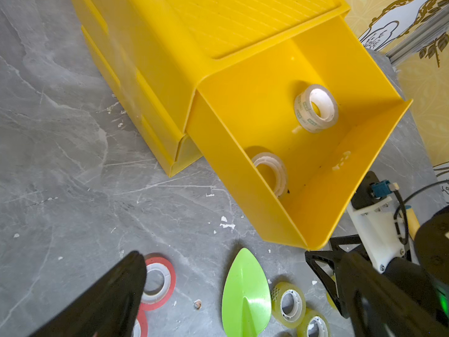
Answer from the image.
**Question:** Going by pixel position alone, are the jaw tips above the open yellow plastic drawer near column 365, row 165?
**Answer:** no

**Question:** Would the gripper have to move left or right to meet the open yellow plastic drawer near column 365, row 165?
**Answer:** right

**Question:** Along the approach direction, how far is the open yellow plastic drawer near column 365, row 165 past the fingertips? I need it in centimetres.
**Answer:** 6.5

